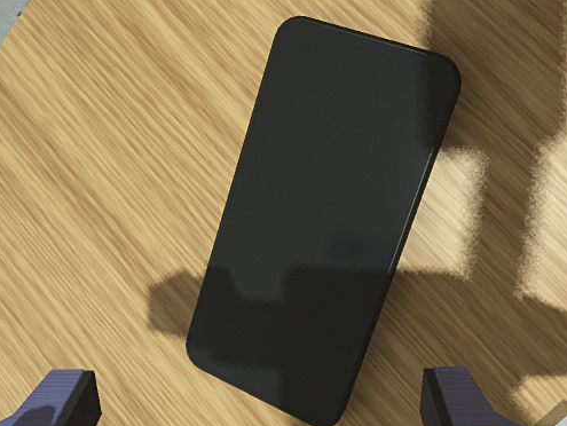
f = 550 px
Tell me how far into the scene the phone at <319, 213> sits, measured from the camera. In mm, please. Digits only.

225

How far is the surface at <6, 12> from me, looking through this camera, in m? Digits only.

1.17

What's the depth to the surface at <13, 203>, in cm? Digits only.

29

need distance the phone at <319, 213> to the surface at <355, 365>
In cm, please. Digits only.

6

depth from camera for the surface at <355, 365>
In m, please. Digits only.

0.23

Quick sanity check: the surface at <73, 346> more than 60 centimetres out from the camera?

No

